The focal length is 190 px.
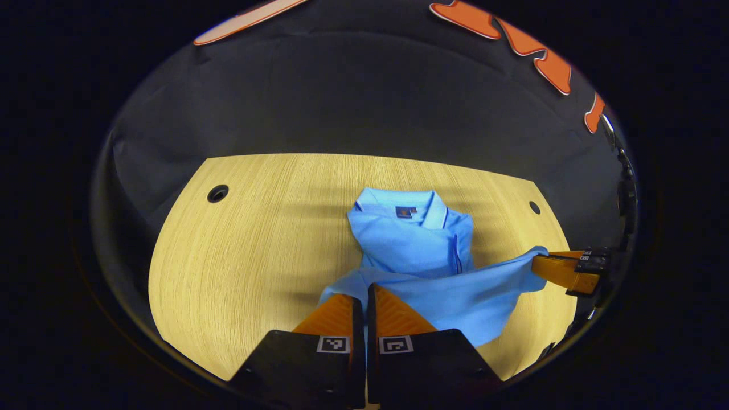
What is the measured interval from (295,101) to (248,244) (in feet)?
1.03

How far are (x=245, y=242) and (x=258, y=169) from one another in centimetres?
22.6

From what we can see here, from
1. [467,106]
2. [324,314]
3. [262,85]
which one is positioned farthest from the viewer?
[467,106]

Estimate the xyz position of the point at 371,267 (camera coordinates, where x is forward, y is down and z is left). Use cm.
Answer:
(25.8, 10.0, -1.1)

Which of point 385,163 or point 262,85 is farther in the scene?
point 385,163

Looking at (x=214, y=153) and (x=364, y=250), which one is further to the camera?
(x=214, y=153)

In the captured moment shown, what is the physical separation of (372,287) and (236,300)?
225mm

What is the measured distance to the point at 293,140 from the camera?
1.251ft

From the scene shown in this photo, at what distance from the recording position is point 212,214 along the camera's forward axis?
290 millimetres

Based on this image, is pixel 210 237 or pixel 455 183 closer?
pixel 210 237

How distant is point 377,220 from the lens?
299 mm

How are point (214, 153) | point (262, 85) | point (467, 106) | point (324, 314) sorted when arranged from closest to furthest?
point (324, 314), point (262, 85), point (467, 106), point (214, 153)

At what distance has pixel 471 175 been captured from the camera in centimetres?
46.3

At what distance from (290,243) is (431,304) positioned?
0.23 meters

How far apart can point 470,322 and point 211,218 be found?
494 millimetres

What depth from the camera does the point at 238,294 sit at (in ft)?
0.65

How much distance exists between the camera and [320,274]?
24.4 cm

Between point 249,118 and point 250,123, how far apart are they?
0.054ft

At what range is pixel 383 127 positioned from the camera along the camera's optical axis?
1.177ft

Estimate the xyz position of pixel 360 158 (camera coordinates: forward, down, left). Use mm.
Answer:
(456, -148, 9)

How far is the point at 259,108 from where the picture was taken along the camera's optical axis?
0.888ft

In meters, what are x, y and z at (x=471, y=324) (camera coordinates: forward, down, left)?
(0.158, 0.172, -0.141)

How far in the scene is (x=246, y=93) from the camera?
0.23 m
